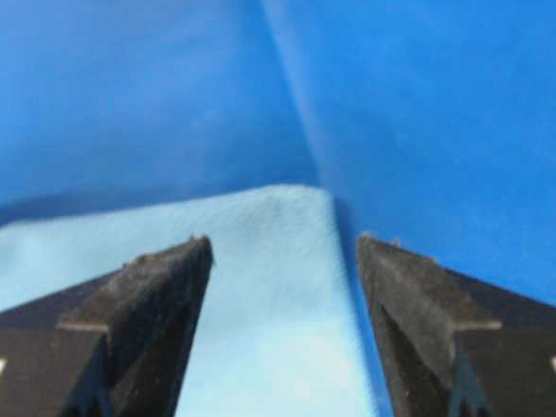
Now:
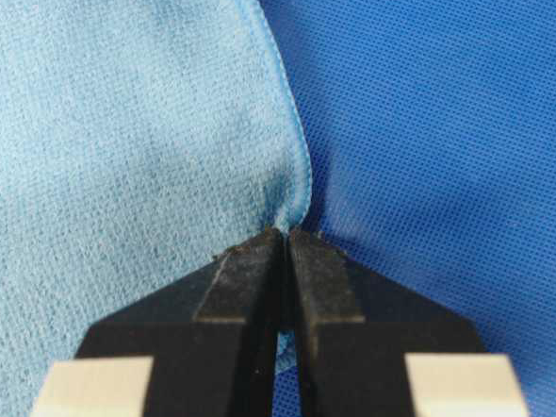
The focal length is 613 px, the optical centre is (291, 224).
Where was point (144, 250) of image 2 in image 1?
out of view
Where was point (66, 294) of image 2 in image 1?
out of view
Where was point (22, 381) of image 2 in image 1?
out of view
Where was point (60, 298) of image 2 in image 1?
out of view
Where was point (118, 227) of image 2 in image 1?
out of view
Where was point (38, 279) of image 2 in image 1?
out of view
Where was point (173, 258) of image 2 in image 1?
out of view
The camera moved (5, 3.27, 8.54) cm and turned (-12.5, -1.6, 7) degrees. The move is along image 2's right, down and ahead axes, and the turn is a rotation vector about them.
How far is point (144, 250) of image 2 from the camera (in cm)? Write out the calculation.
Match in image 1: out of view, so can't triangulate
Estimated depth ≈ 16.2 cm
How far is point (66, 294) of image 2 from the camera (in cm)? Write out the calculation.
Match in image 1: out of view, so can't triangulate
Estimated depth ≈ 16.1 cm
